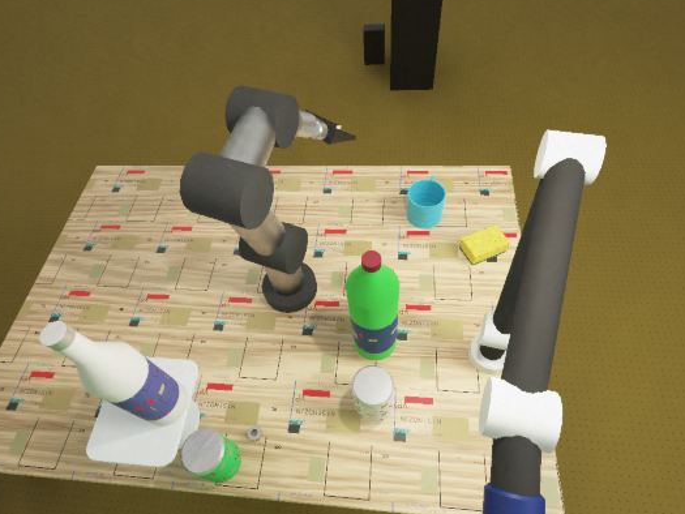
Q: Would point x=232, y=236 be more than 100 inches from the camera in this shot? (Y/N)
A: N.
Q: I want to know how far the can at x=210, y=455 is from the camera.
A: Depth: 27.0 inches.
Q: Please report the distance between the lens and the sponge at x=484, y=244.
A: It's roughly 37.7 inches from the lens.
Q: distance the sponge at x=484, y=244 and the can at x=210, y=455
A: ~27.2 inches
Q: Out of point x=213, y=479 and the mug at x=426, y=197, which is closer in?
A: Point x=213, y=479 is nearer the lens.
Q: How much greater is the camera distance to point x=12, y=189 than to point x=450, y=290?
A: 51.3 inches farther.
